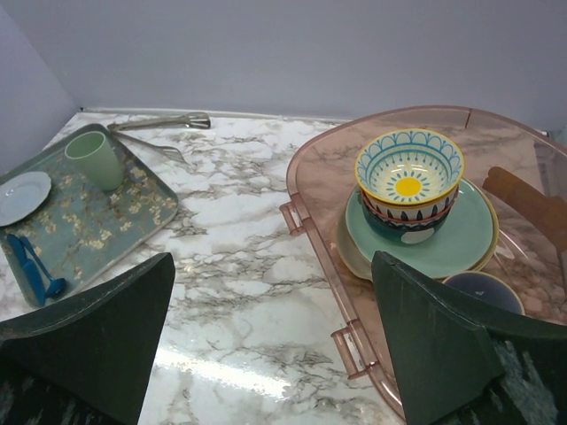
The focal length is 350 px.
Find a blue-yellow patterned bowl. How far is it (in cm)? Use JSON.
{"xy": [412, 167], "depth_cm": 45.5}
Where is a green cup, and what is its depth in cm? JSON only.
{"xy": [89, 150], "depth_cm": 69.7}
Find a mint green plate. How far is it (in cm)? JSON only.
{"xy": [455, 248], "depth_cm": 45.7}
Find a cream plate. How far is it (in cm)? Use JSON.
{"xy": [24, 192], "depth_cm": 75.5}
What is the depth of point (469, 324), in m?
0.072
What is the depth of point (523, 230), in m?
0.534
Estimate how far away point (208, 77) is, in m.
0.789
